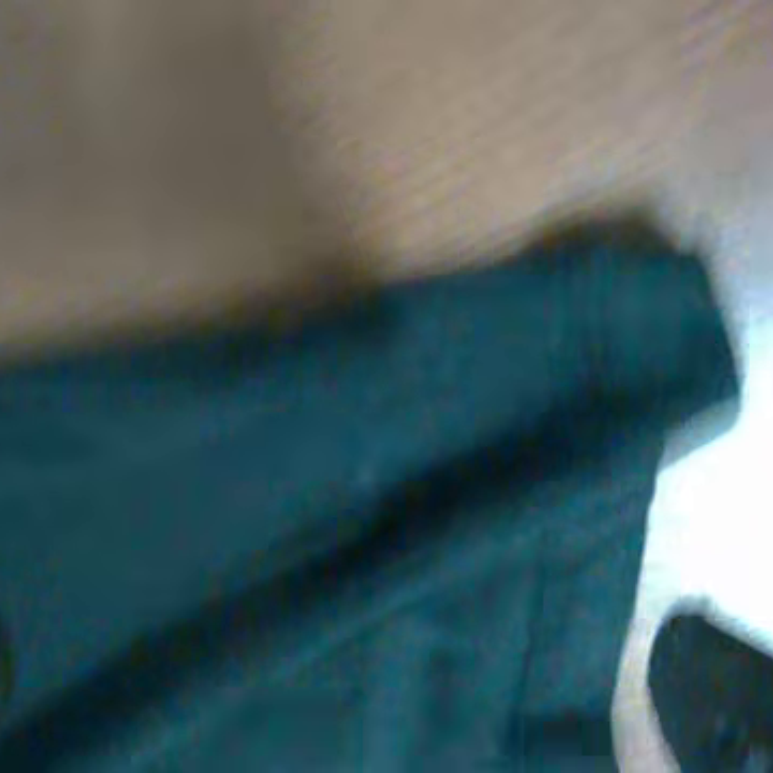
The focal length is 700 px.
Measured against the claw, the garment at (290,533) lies left.
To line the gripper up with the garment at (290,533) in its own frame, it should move 1.0 centimeters to the left and 3.6 centimeters down.
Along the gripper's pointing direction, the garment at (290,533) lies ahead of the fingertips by 7.3 centimeters.
